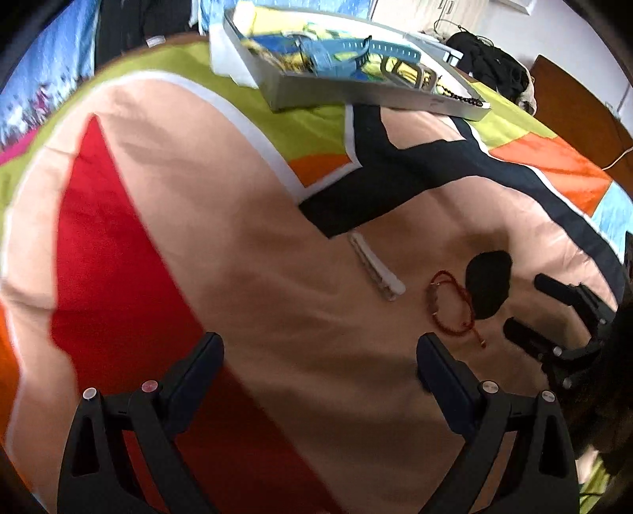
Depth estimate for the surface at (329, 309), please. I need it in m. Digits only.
0.137

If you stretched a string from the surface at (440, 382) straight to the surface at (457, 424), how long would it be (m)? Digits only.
0.021

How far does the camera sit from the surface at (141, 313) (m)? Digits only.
0.109

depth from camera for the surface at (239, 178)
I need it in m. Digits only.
0.154

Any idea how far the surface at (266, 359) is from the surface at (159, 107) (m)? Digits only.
0.201

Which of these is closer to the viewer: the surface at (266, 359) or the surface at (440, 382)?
surface at (440, 382)

